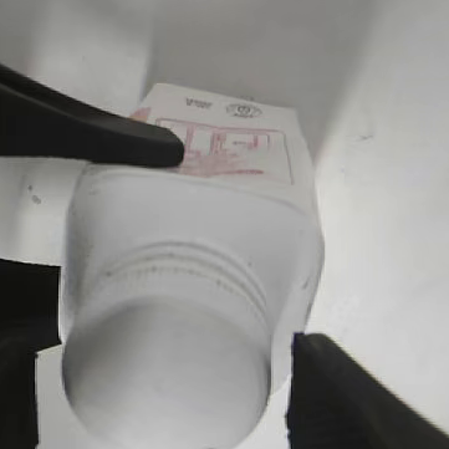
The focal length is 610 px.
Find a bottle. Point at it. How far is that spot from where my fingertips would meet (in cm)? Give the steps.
Where the fingertips would meet: pixel (163, 380), depth: about 12.1 cm
Bottle: pixel (193, 268), depth: about 11.4 cm
Ahead = object depth - fingertip depth = 11.4 - 12.1 = -0.7 cm
Right of the fingertips: about 0.6 cm
Down from the fingertips: about -2.3 cm
Distance = sqrt(ahead^2 + right^2 + down^2) = sqrt((-0.7)^2 + 0.6^2 + (-2.3)^2) = 2.5 cm
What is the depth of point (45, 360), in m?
0.272
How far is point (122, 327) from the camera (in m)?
0.106
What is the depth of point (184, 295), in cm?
10.7
